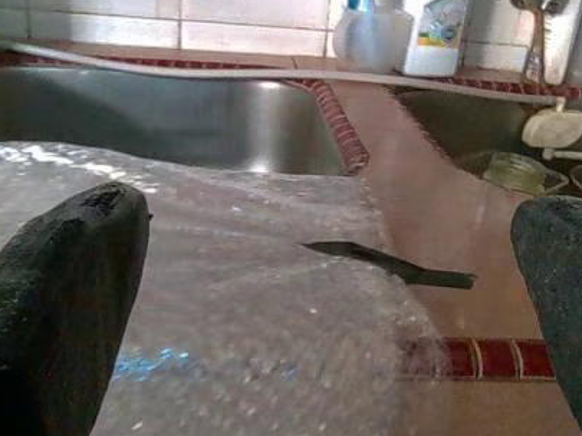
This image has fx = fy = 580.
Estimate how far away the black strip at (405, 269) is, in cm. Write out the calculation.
True size ~ 9.2 cm
Edge pixels: (305, 243), (472, 287)
Size in the image = sqrt((472 - 305)**2 + (287 - 243)**2) = 173 px
Distance = focal length * true size / size in the image = 580 * 9.2 / 173 = 30.8 cm
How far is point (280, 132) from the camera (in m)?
0.69
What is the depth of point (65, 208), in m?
0.08
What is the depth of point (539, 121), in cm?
72.5
